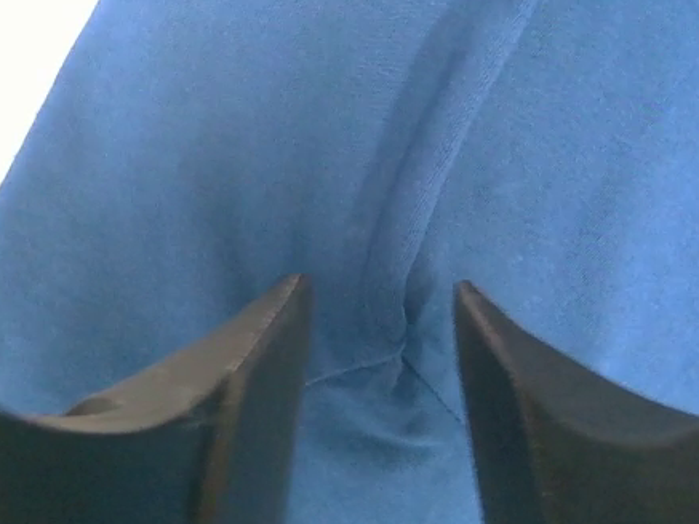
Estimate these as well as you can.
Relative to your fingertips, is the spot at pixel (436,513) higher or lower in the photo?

Lower.

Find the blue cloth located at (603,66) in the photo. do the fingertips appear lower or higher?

Lower.

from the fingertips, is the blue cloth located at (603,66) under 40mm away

No.

